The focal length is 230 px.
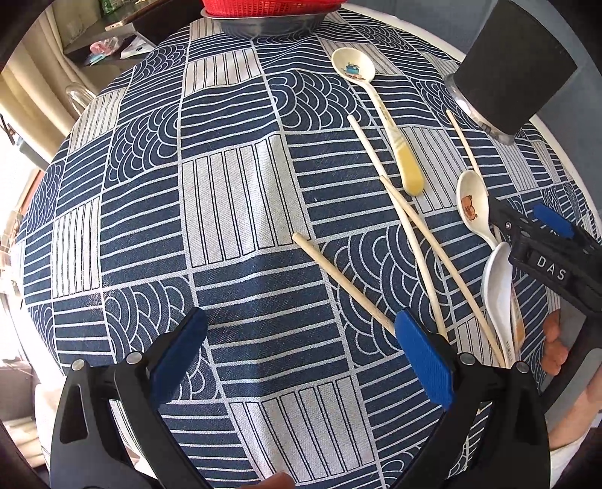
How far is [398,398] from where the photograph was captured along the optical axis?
106 mm

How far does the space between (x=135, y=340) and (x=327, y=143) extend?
177 mm

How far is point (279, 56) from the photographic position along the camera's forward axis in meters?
0.170

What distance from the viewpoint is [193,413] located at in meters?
0.097

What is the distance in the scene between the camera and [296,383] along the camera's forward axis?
0.353 ft

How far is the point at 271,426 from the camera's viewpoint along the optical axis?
9.9 centimetres

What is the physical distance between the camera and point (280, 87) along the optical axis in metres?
0.156

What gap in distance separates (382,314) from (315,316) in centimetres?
3.6

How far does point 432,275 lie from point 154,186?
0.620 ft

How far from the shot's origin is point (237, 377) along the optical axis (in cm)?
10.6

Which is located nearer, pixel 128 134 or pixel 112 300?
pixel 112 300

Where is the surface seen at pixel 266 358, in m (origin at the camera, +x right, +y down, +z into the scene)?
(-0.018, 0.059, 0.109)

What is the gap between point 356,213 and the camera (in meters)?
0.133

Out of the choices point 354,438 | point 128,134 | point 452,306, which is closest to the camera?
point 354,438

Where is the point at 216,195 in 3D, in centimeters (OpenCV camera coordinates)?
(-5.0, -3.0, 13.1)

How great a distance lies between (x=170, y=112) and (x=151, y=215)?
9.5 centimetres

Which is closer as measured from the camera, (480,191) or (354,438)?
(354,438)

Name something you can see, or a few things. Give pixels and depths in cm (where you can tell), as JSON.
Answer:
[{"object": "glossy white spoon", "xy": [498, 285]}, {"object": "bear-print spoon", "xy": [472, 205], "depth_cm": 13.9}, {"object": "yellow handle", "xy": [380, 112], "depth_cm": 14.4}, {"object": "matte black holder", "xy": [516, 71]}, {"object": "pale wooden chopstick", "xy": [344, 285], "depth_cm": 11.8}, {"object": "red basket", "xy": [271, 7]}]
